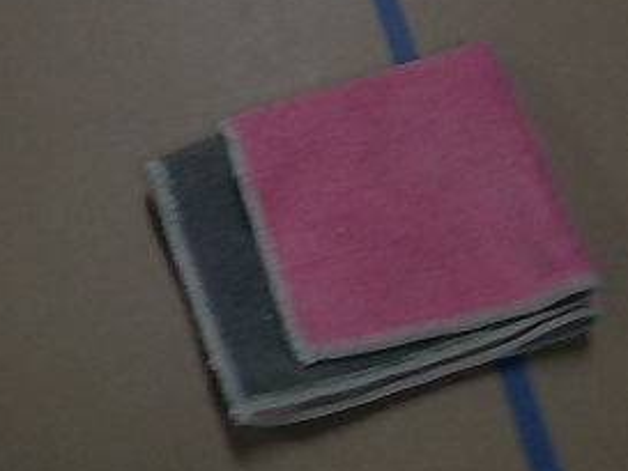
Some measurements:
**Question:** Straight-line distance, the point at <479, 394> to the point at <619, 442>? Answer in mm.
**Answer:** about 51 millimeters

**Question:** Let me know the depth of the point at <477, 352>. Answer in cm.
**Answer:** about 39.5 centimeters

